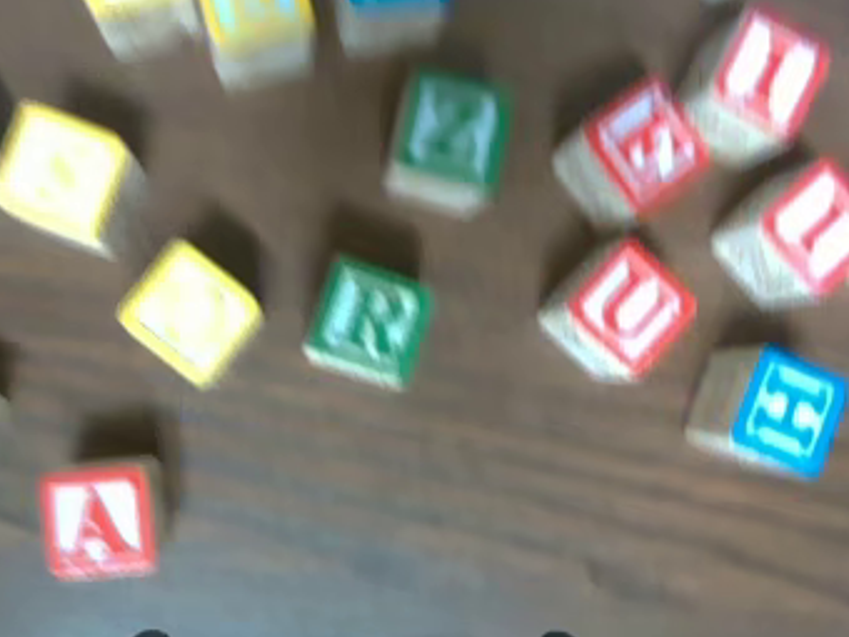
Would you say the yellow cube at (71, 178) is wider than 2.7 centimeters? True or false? True.
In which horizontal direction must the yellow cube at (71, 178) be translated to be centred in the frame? Right.
